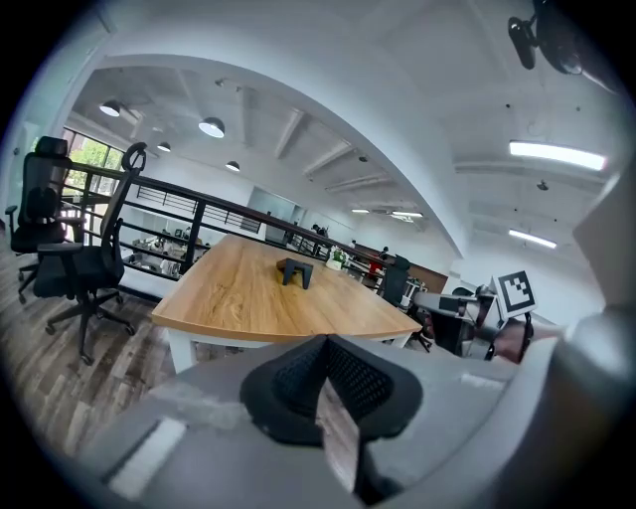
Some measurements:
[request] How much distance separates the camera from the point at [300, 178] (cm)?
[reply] About 626.4 cm from the camera.
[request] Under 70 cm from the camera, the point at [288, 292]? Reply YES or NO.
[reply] YES
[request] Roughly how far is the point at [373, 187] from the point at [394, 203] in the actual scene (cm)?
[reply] Around 99.4 cm.
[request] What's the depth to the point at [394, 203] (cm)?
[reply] Depth: 501.3 cm.
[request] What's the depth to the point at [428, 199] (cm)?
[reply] That's 221.5 cm.
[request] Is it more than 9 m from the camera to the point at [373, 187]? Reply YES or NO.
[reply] NO
